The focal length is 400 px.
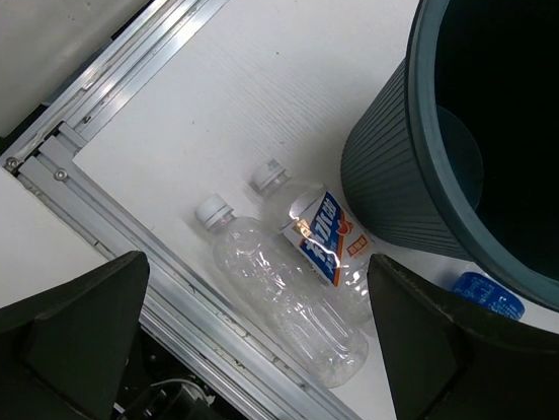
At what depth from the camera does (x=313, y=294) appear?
1.198 ft

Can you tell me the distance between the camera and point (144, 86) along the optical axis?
1.348ft

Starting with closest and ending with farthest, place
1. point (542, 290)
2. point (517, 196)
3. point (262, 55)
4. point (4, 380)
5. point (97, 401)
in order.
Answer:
1. point (4, 380)
2. point (97, 401)
3. point (542, 290)
4. point (517, 196)
5. point (262, 55)

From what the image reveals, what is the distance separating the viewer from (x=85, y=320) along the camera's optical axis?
10.2 centimetres

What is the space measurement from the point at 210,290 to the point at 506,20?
13.45 inches

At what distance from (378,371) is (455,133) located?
0.884ft

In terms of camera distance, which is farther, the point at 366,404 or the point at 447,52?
the point at 366,404

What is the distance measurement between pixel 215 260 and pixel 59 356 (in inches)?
11.15

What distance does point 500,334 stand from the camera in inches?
2.93

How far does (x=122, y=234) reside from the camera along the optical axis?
39.9cm

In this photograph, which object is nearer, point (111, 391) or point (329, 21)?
point (111, 391)

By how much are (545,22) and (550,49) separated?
0.94 inches

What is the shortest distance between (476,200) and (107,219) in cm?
39.3

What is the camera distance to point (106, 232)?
1.305ft

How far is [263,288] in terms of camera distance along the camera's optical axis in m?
0.362

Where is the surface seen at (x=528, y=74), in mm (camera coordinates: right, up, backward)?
(207, 113, -335)

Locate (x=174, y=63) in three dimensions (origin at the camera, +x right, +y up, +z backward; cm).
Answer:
(-11.0, 15.4, -41.6)

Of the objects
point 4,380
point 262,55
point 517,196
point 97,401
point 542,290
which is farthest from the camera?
point 262,55

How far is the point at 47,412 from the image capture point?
0.277 ft

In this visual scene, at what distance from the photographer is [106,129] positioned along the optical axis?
403 mm

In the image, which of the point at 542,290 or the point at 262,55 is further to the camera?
the point at 262,55

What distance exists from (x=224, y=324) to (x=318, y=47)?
311 mm

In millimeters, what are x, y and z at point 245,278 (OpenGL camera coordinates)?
(-31, -63, -364)
